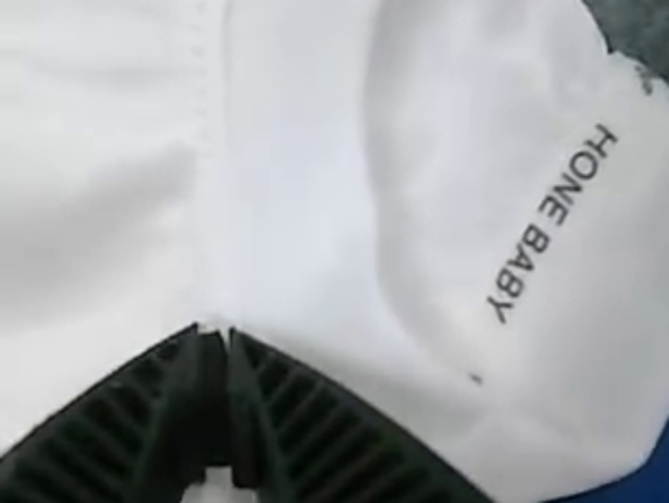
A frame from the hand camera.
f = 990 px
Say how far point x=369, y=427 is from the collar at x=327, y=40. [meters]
0.052

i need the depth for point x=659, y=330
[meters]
0.139

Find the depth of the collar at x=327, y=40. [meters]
0.132

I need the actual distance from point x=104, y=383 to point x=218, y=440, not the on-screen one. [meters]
0.019

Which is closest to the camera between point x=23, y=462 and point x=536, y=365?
point x=23, y=462

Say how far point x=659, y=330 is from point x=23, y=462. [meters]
0.085

